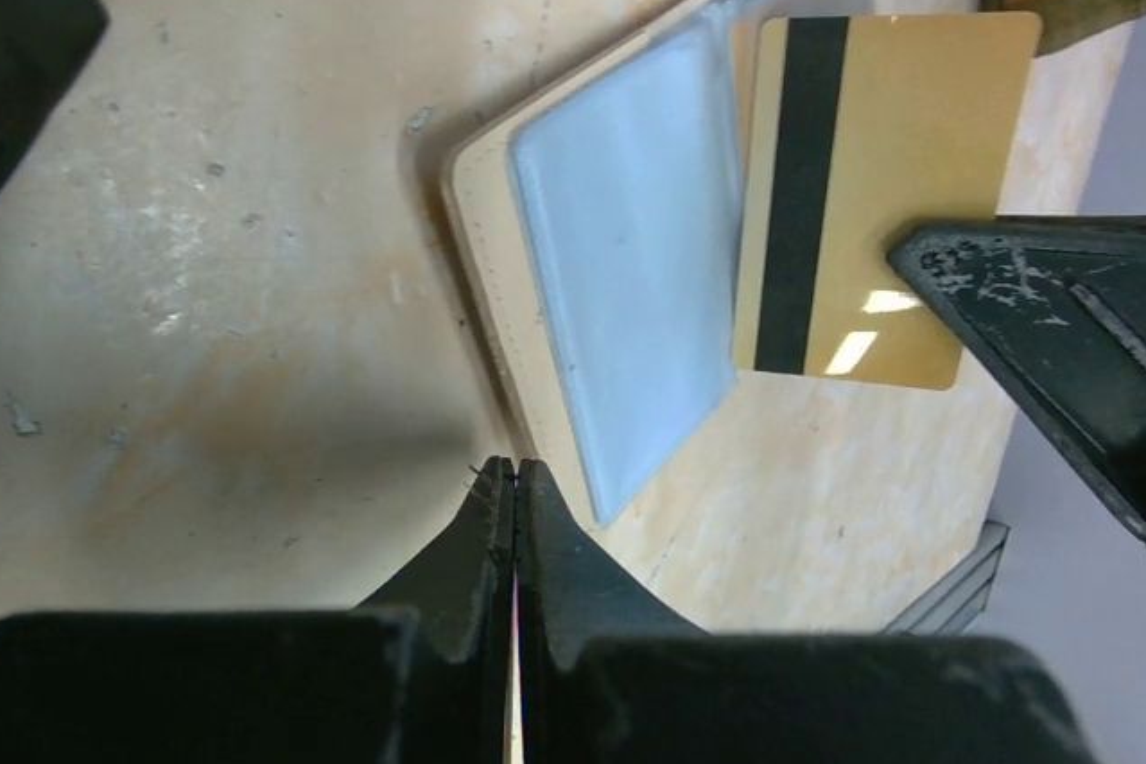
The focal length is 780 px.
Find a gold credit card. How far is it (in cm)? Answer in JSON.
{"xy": [886, 95], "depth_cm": 16.9}
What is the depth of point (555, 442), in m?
0.161
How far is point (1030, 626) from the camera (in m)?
0.594
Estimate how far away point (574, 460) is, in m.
0.167
